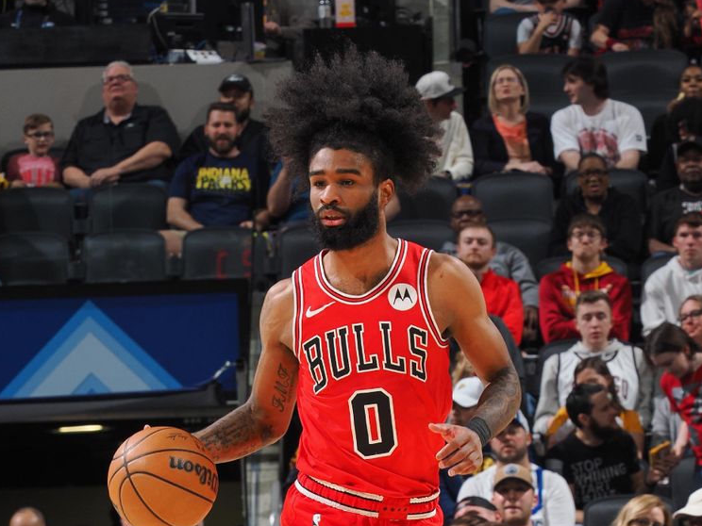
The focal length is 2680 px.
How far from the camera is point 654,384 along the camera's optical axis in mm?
16638

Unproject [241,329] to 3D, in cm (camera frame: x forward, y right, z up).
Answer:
(1699, -70, -42)

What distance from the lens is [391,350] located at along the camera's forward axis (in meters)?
8.53

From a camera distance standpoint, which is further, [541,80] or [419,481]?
[541,80]

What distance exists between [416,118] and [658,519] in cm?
454

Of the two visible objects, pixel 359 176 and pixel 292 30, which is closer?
pixel 359 176

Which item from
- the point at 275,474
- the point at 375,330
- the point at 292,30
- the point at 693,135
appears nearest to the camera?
the point at 375,330

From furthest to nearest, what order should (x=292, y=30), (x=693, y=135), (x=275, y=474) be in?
(x=292, y=30) → (x=693, y=135) → (x=275, y=474)

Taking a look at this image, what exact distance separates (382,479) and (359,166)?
1011 mm

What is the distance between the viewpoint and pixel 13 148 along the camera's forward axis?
2282 cm

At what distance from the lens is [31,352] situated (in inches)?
669

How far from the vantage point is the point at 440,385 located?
8727 mm

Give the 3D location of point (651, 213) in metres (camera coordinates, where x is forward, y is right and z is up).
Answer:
(19.29, 2.17, 0.36)

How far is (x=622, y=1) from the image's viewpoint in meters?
24.6

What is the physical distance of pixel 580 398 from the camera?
1513 cm

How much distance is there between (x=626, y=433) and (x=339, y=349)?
22.2 ft

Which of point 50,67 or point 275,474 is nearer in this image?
point 275,474

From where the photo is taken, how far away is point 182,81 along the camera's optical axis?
23.0 m

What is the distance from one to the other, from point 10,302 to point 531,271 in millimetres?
3635

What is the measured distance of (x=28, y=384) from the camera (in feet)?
55.4

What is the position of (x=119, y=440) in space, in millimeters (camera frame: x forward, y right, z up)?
(16927, -1465, -1125)

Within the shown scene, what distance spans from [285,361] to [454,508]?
582 cm

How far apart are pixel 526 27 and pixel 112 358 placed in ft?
27.3
